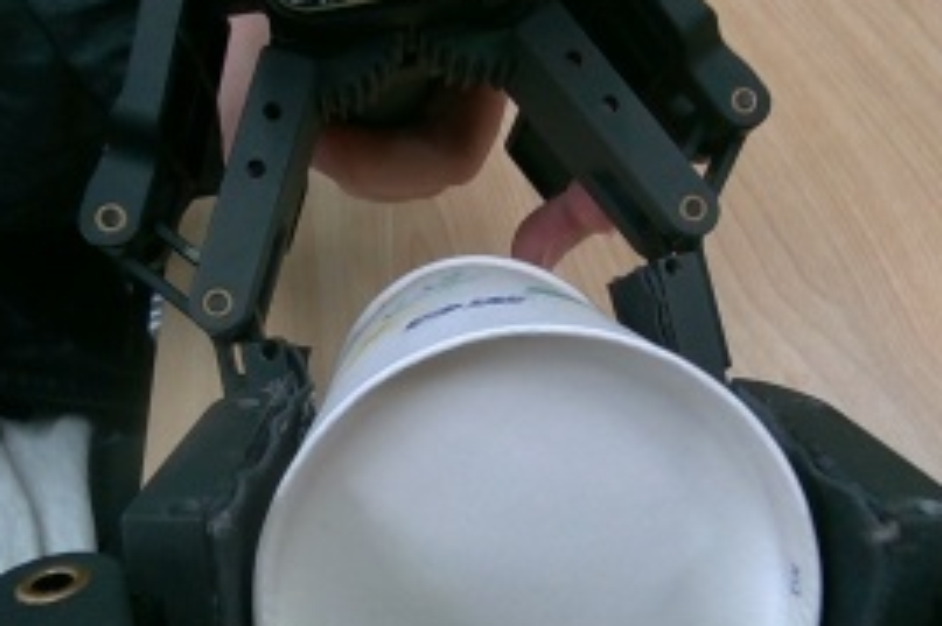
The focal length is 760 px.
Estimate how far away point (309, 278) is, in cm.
33.1
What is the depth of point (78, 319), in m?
0.38
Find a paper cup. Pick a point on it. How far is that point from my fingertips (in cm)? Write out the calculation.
Where the fingertips would meet: pixel (510, 439), depth ≈ 11.2 cm
Paper cup: pixel (537, 564), depth ≈ 7.4 cm
Forward = object depth − fingertip depth = 7.4 − 11.2 = -3.8 cm
Right of the fingertips ≈ 0.0 cm
Down from the fingertips ≈ 1.0 cm
Straight-line distance = √(forward² + right² + down²) = √((-3.8)² + 0.0² + 1.0²) = 3.9 cm
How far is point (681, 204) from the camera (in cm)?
13.5
